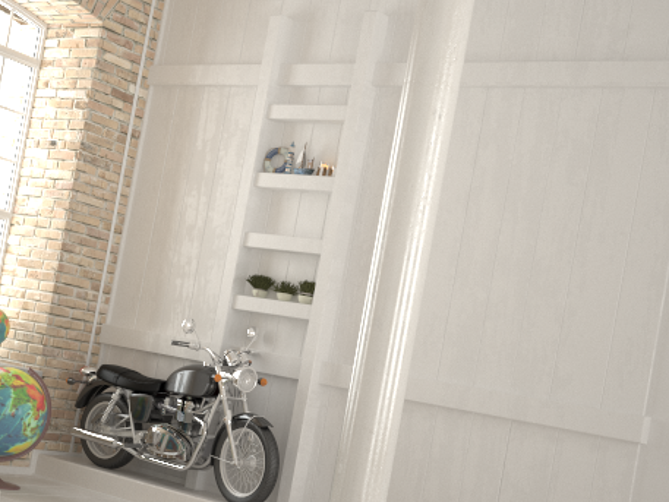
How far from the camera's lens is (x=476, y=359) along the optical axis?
9.04 meters

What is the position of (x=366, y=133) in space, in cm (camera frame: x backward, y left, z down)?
(-983, -22, -86)

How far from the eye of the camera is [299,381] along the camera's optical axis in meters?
9.57

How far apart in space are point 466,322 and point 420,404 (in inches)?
25.6

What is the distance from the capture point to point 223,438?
31.2 ft

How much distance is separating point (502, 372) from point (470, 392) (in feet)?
0.83

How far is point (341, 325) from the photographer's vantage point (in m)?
9.66

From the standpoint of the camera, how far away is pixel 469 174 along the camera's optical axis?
932 cm

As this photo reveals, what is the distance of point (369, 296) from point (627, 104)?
379 centimetres

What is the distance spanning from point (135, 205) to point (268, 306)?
1.81 metres

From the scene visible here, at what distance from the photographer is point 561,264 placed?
29.0 ft

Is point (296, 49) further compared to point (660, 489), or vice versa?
point (296, 49)

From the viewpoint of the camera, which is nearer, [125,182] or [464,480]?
[464,480]

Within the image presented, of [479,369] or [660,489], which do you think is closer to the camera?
[660,489]

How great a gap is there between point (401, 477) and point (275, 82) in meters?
3.24

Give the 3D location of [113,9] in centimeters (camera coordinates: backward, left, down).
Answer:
(-1065, 181, -198)

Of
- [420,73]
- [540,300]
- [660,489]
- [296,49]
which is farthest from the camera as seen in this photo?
[296,49]

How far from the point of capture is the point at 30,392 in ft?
29.9

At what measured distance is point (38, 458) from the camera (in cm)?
1031

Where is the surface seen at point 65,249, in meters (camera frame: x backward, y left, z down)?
(-10.42, 2.18, -0.02)

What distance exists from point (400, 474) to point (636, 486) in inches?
64.3

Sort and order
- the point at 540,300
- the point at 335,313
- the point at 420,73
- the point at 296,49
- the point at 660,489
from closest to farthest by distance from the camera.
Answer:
the point at 420,73 < the point at 660,489 < the point at 540,300 < the point at 335,313 < the point at 296,49

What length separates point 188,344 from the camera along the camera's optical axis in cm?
948
